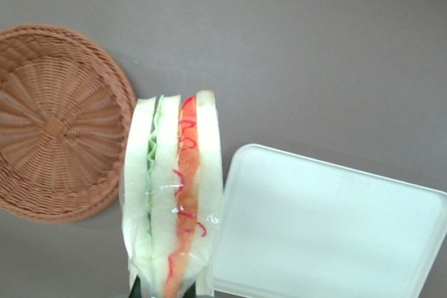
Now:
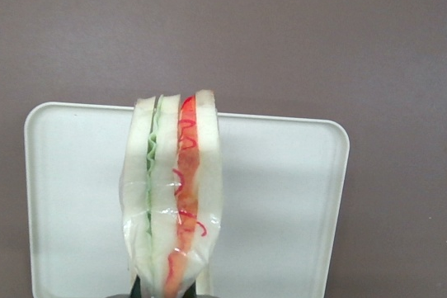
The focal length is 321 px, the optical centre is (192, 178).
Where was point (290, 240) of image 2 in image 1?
[393, 271]
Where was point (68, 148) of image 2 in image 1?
[254, 175]
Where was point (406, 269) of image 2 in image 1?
out of view
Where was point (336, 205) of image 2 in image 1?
[435, 253]
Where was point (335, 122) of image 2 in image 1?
out of view
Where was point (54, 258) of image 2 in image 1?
[221, 249]
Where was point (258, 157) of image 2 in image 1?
[385, 206]
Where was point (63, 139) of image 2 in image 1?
[253, 169]
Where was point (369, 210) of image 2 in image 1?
out of view
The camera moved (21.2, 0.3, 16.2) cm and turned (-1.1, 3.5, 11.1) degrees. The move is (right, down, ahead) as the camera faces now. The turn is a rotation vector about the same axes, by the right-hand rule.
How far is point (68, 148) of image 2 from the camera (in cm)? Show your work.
Same point in image 1: (254, 175)
Lens distortion: small
Without the rotation = (254, 175) rotated by (1.1, -3.5, -11.1) degrees = (232, 159)
Parallax in x = 232 - 68 = 164 px
Pixels from centre = 232 - 192 = 40 px
Depth = (focal length * move right - pixels from centre * move ahead) / parallax = (321 * 21.2 - 40 * 16.2) / 164 = (6805.2 - 648) / 164 = 6157.2 / 164 = 37.5 cm
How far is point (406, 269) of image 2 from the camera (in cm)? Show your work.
Same point in image 1: out of view, so can't triangulate
Depth by eye ≈ 43.5 cm
